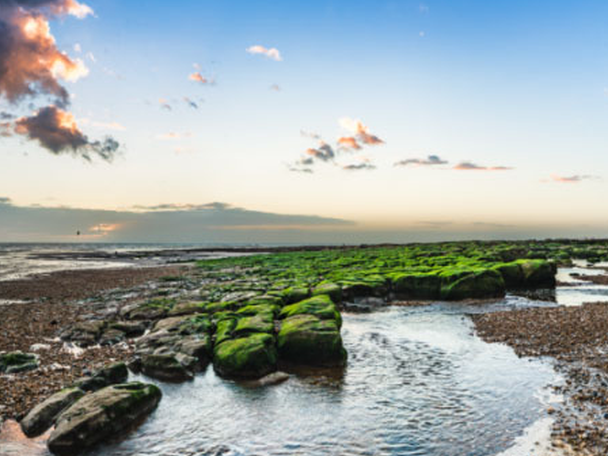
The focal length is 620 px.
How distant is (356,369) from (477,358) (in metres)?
2.16

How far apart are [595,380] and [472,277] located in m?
11.5

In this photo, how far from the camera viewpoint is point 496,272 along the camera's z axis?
20.7 meters

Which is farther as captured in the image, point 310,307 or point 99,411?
point 310,307

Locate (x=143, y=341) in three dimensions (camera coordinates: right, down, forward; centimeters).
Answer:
(-315, 229, 1264)

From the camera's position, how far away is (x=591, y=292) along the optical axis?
2033 centimetres

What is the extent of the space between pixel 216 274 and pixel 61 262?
93.4 ft

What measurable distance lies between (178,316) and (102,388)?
6.27m

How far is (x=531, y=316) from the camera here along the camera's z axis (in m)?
14.6

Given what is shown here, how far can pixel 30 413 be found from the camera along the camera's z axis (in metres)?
7.75

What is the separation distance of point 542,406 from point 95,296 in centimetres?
1839

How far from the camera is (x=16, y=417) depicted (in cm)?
804

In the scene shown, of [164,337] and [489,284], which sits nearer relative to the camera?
[164,337]

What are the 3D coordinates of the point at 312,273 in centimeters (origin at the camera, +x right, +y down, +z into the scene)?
(53, 216, 2894)

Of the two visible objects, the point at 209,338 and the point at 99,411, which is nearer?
the point at 99,411

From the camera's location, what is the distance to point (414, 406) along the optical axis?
793 centimetres

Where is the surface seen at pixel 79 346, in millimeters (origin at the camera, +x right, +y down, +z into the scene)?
(-4445, 2406, 12800)

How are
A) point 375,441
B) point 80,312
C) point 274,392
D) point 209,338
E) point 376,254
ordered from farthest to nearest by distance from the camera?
1. point 376,254
2. point 80,312
3. point 209,338
4. point 274,392
5. point 375,441

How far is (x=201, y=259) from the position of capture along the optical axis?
2345 inches

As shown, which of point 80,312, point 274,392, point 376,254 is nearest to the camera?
point 274,392

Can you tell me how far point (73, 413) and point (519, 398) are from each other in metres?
5.56

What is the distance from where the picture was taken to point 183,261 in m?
57.3

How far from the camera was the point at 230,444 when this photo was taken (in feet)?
22.7
